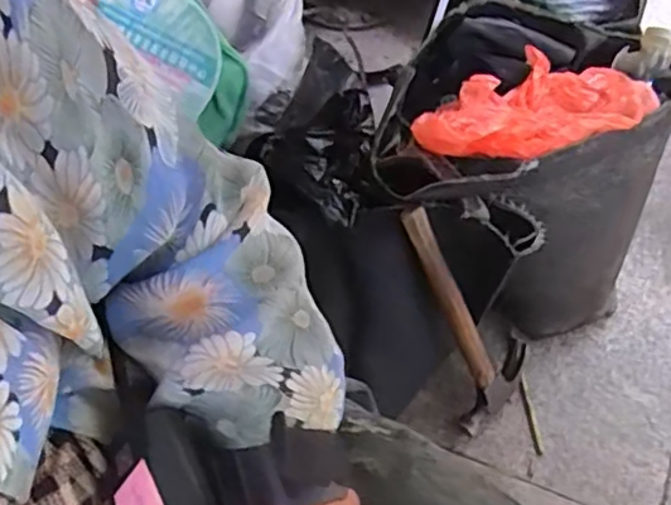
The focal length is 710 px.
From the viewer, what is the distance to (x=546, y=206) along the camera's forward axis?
72.4 cm

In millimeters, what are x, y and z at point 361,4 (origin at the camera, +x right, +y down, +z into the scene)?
(54, -480, 1405)

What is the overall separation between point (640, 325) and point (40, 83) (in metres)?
0.795

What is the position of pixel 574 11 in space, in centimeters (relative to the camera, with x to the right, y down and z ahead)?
(33.0, -32.9, 97.1)

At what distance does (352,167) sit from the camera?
27.09 inches

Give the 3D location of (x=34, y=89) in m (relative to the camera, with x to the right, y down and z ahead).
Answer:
(-0.096, -0.052, 0.239)

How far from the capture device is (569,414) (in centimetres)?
78.9

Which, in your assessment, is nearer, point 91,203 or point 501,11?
point 91,203

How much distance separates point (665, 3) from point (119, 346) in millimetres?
1564

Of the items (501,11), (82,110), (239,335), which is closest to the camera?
(82,110)

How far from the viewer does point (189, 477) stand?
0.281 meters

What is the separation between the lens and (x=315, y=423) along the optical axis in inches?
11.73

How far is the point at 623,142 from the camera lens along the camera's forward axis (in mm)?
736

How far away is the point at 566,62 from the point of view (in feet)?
2.864

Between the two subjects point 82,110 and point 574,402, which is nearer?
point 82,110

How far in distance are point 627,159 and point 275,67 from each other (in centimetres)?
38.3

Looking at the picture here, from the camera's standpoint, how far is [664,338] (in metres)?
0.851

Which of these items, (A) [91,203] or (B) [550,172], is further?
(B) [550,172]

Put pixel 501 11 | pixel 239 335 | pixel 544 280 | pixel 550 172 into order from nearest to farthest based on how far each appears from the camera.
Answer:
pixel 239 335 < pixel 550 172 < pixel 544 280 < pixel 501 11

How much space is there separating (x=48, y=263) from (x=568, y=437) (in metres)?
0.680

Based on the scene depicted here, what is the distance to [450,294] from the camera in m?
0.702

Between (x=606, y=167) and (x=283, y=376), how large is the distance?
554 millimetres

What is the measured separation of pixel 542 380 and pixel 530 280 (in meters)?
0.123
